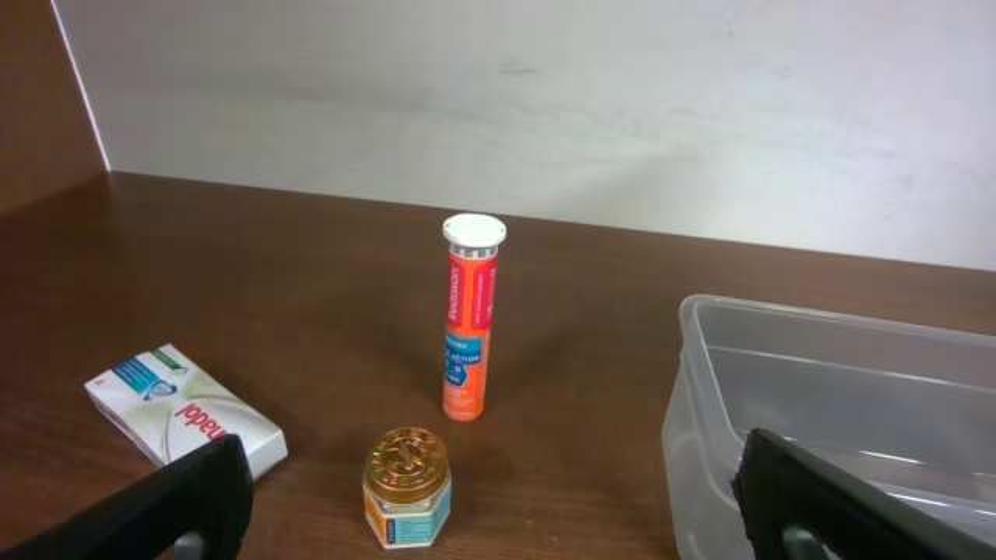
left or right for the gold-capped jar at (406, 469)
left
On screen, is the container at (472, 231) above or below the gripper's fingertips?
above
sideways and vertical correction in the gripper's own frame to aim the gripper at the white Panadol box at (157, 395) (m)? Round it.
0.20 m to the left, 0.12 m down
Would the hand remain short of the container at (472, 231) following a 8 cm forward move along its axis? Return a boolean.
true
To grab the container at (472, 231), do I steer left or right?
left
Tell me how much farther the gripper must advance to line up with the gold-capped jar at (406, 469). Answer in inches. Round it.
4 in
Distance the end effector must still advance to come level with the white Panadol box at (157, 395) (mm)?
162 mm
